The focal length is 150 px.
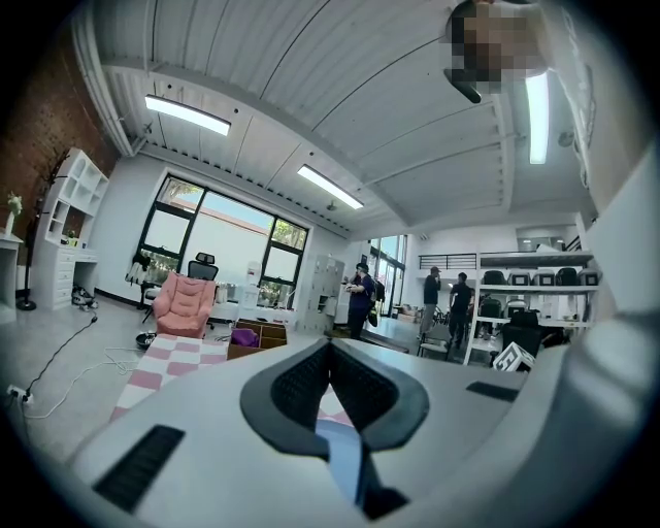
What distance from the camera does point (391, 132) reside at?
1440 mm

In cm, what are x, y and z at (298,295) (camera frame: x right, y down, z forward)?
(-80.2, 87.5, 400.6)

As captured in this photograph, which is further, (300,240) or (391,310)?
(391,310)

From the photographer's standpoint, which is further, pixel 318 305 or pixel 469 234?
pixel 469 234

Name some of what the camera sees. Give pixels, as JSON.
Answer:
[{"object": "blue plate", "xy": [340, 455]}]

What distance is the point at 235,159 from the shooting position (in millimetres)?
2236

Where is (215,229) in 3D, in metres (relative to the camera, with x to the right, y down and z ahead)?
(-2.454, -0.712, 2.880)

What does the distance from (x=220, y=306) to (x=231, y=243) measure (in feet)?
4.52

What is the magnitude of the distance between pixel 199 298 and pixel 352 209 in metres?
3.32

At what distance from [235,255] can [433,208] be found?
430.8cm

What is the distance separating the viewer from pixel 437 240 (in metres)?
5.20

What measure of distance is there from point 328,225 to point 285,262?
156.4 cm

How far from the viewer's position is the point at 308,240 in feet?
13.56

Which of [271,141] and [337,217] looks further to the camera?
[337,217]

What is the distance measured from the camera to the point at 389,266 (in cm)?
554.7

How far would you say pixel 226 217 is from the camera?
3024 millimetres

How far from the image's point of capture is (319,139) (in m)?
1.69

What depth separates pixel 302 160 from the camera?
2193 mm
